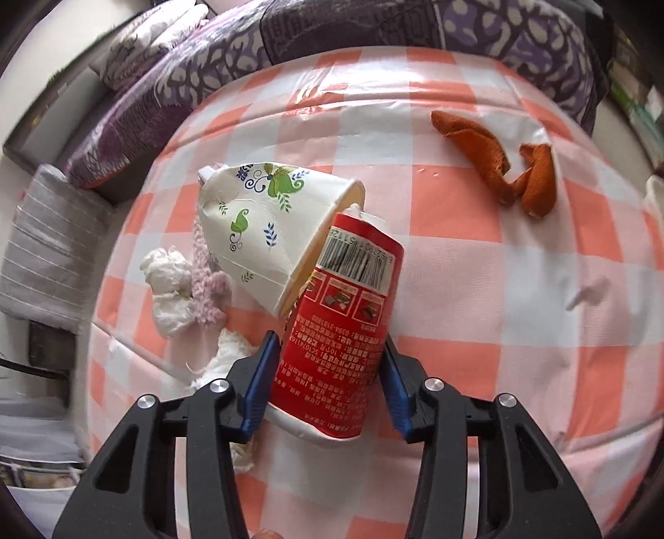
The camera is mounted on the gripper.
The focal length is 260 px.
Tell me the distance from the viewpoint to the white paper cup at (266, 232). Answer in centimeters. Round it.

Roughly 12 centimeters.

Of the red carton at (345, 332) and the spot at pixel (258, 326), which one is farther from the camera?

The spot at pixel (258, 326).

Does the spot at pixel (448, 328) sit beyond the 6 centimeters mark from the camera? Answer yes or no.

Yes.

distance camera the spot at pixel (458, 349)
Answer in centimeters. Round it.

Roughly 11 centimeters.

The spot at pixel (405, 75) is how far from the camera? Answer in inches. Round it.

Roughly 7 inches.

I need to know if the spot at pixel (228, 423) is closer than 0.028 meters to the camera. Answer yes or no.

No.

